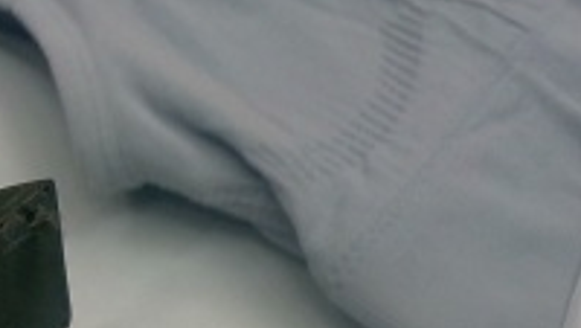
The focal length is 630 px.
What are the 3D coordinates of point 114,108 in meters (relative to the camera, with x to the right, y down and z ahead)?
(-0.051, -0.016, 0.184)

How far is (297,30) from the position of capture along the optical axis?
9.28 inches

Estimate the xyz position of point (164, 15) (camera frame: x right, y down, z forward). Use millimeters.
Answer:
(-44, -52, 226)

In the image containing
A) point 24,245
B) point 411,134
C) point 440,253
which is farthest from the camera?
point 411,134

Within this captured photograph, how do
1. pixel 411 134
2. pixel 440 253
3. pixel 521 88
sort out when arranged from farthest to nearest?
pixel 521 88 → pixel 411 134 → pixel 440 253

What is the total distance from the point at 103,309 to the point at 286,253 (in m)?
0.06

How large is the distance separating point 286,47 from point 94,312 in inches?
4.41

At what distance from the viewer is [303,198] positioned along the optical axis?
0.558 feet

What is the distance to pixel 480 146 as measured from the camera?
0.21 meters

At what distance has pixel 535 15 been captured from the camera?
9.99 inches

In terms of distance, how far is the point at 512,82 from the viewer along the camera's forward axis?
0.23 meters

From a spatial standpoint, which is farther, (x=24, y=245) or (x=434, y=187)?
(x=434, y=187)

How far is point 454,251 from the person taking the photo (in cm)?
17.3

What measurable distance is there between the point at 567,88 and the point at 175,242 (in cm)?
15.6

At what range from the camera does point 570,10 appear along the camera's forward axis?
0.31m

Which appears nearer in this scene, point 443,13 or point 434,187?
point 434,187

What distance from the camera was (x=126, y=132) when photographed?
0.18 metres

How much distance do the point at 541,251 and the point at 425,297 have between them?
5.1 centimetres

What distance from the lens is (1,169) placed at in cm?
21.7

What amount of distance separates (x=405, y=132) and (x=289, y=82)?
43mm

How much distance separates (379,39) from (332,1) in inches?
1.06

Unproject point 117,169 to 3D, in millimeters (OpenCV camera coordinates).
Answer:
(-50, 2, 183)

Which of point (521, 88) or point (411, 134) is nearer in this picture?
point (411, 134)
